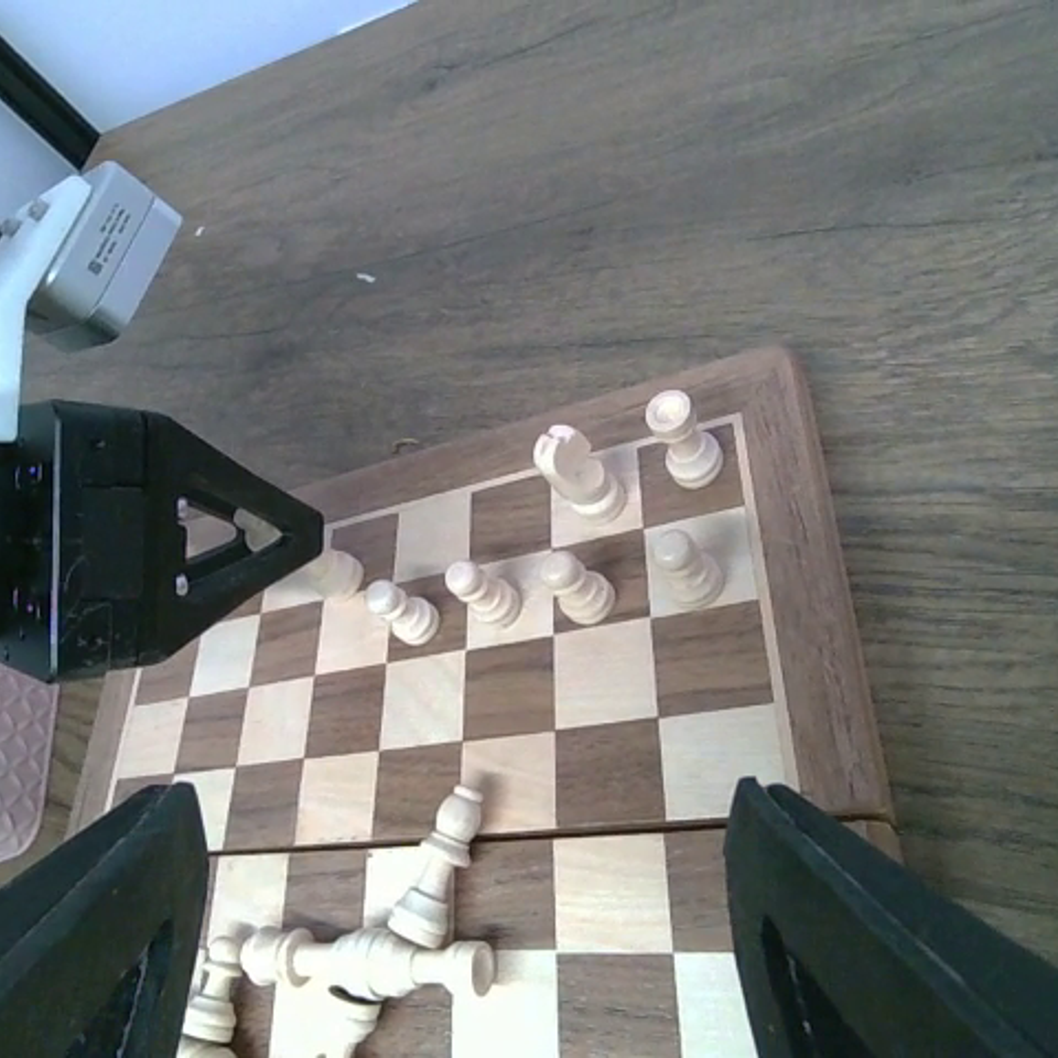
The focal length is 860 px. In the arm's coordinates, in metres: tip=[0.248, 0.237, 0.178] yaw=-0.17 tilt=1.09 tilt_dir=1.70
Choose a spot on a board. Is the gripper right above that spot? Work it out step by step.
Board: pixel (318, 732)
Going straight down, the gripper lands at: (794, 973)
Gap right in the picture ≈ -0.135 m
Gap up in the picture ≈ 0.077 m
Picture right, in the arm's axes = (cos(yaw), sin(yaw)) = (cos(-0.17), sin(-0.17)) = (0.986, -0.169)
Picture up, in the arm's axes = (-sin(yaw), cos(yaw)) = (0.169, 0.986)
Move = gap right × picture right + gap up × picture up = -0.135 × (0.986, -0.169) + 0.077 × (0.169, 0.986) = (-0.120, 0.099) m
Target = tip + move = (0.248, 0.237) + (-0.120, 0.099) = (0.128, 0.336) m
Distance to move = √((-0.120)² + 0.099²) = 0.156 m
Lined up (within 0.02 m)? 0.156 ≥ 0.02, so no
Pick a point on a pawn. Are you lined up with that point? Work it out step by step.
Pawn: pixel (583, 594)
Going straight down, the gripper lands at: (794, 973)
Gap right in the picture ≈ -0.032 m
Gap up in the picture ≈ 0.098 m
Picture right, in the arm's axes = (cos(yaw), sin(yaw)) = (cos(-0.17), sin(-0.17)) = (0.986, -0.169)
Picture up, in the arm's axes = (-sin(yaw), cos(yaw)) = (0.169, 0.986)
Move = gap right × picture right + gap up × picture up = -0.032 × (0.986, -0.169) + 0.098 × (0.169, 0.986) = (-0.015, 0.102) m
Target = tip + move = (0.248, 0.237) + (-0.015, 0.102) = (0.233, 0.339) m
Distance to move = √((-0.015)² + 0.102²) = 0.103 m
Lined up (within 0.02 m)? 0.103 ≥ 0.02, so no
